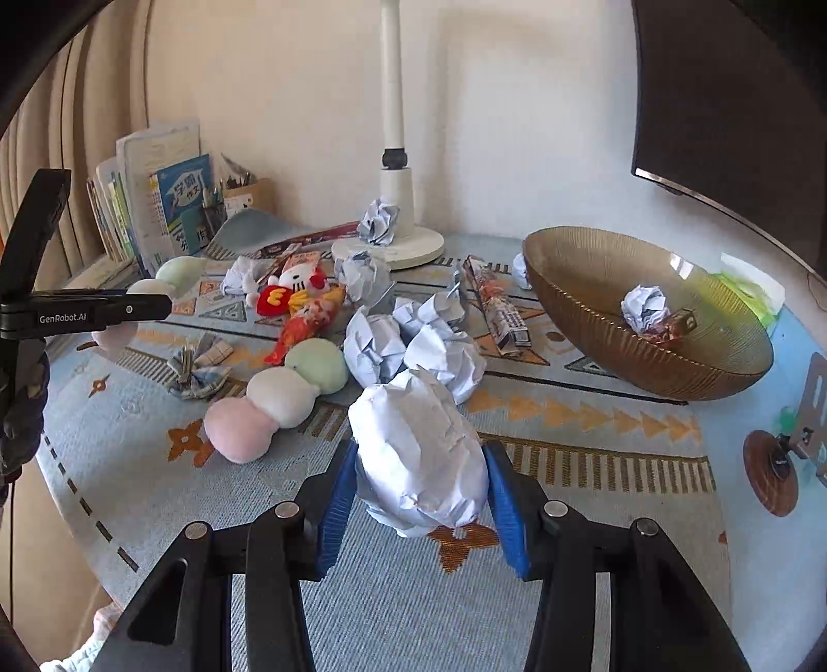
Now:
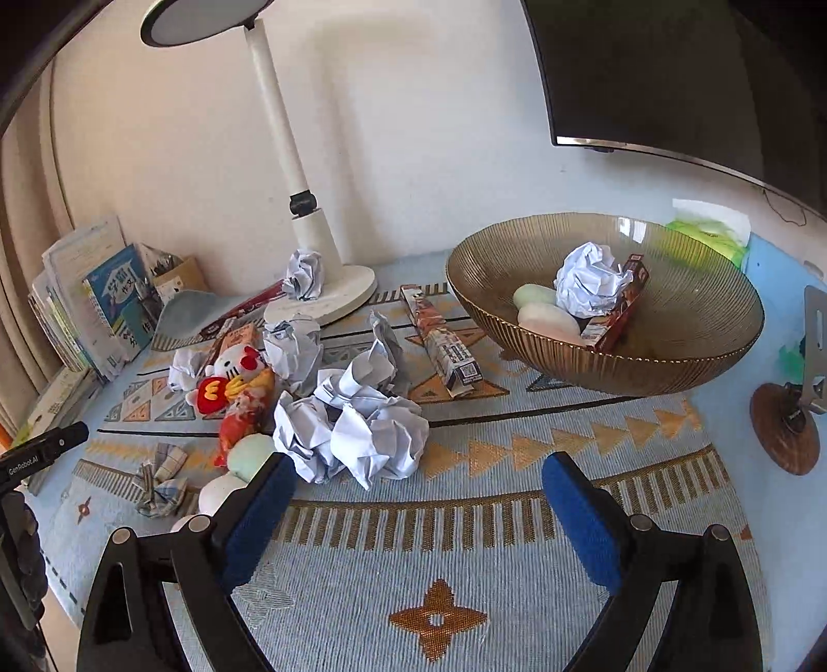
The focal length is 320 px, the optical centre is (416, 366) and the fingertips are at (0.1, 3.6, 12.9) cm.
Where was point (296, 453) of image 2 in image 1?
[367, 357]
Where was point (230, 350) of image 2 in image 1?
[299, 267]
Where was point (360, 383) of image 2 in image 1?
[437, 314]
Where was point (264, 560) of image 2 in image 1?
[299, 452]
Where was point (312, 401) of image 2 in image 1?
[390, 319]
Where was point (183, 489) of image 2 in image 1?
[225, 377]
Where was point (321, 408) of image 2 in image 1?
[396, 327]
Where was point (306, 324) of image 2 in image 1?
[380, 263]
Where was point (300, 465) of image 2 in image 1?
[366, 369]
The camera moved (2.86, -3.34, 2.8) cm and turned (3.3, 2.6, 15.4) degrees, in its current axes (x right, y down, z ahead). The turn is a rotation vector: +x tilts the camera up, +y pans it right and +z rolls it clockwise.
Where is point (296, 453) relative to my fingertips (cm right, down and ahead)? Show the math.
Match in image 1: (367, 357)
Lens distortion: too large to triangulate
Estimated depth ≈ 16.3 cm
Right of the camera ≈ -6.7 cm
Down from the camera ≈ 4.8 cm
Offset = (right, down, depth) - fingertips = (-6.7, 4.8, 16.3) - (0.1, 3.6, 12.9) = (-6.8, 1.2, 3.4) cm
Between the fingers? no
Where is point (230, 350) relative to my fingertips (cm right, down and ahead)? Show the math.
Match in image 1: (299, 267)
Lens distortion: too large to triangulate
Estimated depth ≈ 28.2 cm
Right of the camera ≈ -18.7 cm
Down from the camera ≈ -1.7 cm
Offset = (right, down, depth) - fingertips = (-18.7, -1.7, 28.2) - (0.1, 3.6, 12.9) = (-18.8, -5.3, 15.3) cm
Between the fingers? no
